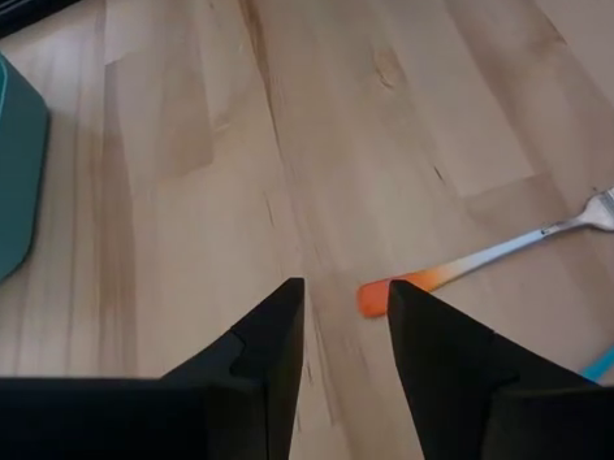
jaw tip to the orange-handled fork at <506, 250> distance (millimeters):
127
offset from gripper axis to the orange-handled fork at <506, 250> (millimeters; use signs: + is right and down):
(83, 23)
